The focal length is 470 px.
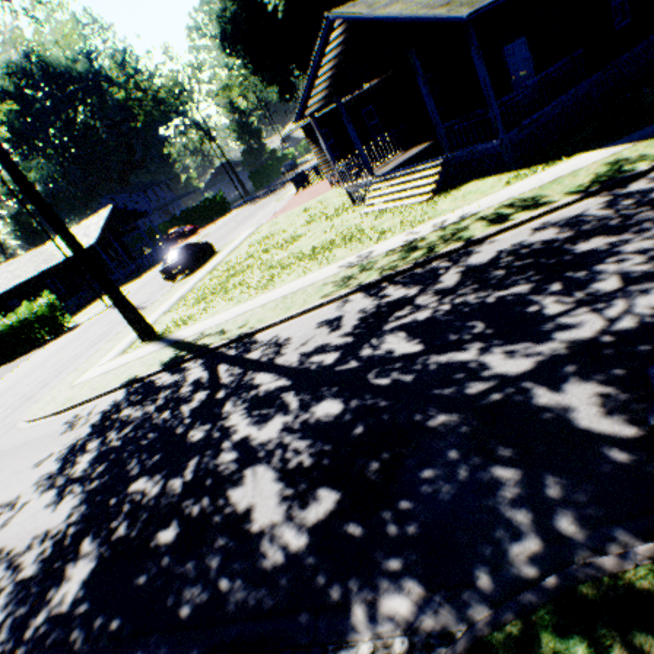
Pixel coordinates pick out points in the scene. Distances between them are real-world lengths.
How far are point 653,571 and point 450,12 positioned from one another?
1479 centimetres

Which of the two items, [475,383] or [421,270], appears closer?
[475,383]

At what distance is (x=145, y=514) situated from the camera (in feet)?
26.2

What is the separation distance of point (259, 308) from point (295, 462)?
29.8 feet

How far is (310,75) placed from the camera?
20.0 metres

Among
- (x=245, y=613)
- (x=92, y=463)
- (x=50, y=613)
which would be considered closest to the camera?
(x=245, y=613)

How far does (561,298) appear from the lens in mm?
7231

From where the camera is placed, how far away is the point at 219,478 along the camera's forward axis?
7.77 m

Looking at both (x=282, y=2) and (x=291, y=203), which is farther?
(x=291, y=203)

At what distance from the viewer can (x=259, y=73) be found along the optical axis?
125 ft

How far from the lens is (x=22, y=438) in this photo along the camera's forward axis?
54.2 ft

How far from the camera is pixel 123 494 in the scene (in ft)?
29.8

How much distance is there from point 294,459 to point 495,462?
3.26 meters

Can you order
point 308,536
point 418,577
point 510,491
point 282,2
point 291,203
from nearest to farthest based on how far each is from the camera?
point 418,577
point 510,491
point 308,536
point 282,2
point 291,203

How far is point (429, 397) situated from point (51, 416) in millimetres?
15302

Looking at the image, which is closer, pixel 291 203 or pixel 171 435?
pixel 171 435

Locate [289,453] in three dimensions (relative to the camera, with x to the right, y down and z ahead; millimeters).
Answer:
(-561, 2019, 7333)

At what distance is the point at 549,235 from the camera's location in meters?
9.55

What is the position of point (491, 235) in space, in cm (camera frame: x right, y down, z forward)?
(398, -216, 1110)

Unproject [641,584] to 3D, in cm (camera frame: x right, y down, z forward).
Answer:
(236, 193, 308)

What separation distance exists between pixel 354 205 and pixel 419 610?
21.8 meters

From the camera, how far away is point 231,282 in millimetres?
22565

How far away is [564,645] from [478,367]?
4.15 meters
